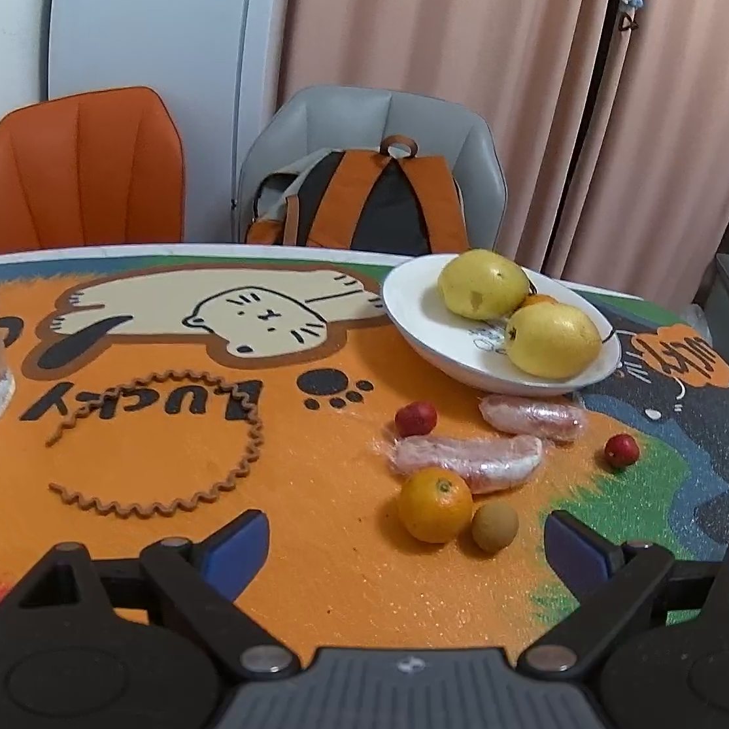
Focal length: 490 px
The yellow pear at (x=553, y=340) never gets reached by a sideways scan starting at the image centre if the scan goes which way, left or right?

left

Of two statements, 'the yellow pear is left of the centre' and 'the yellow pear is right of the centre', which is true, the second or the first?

the second

